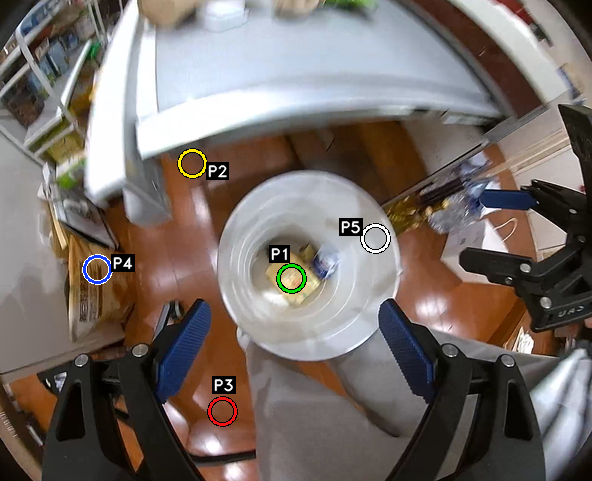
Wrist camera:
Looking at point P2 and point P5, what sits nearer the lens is point P5.
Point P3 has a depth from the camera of 68.6 cm.
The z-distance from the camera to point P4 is 46.0 cm.
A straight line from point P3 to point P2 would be 97.9 cm long.
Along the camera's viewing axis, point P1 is 50.5 cm out.
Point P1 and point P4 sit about 53.7 cm from each other.
